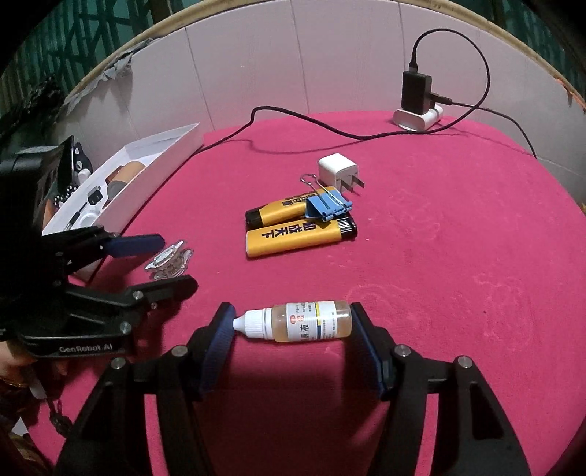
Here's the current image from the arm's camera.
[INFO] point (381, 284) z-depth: 5.2in
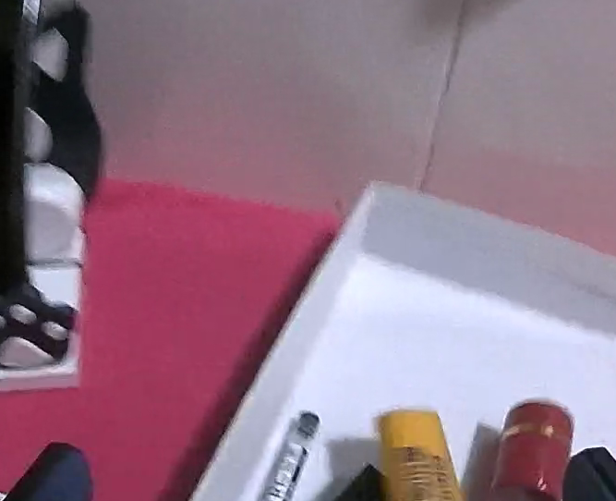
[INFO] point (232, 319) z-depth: 10.0in
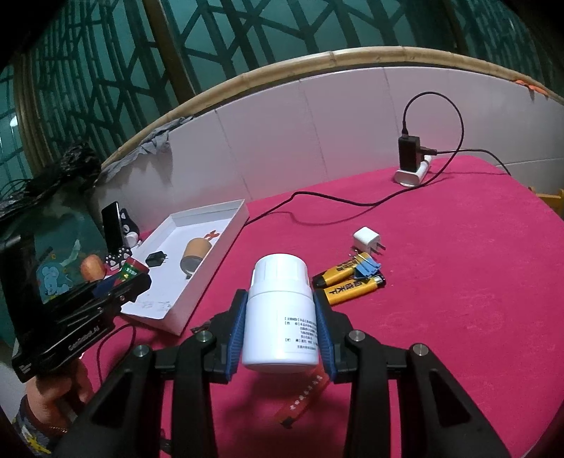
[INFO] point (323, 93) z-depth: 14.9in
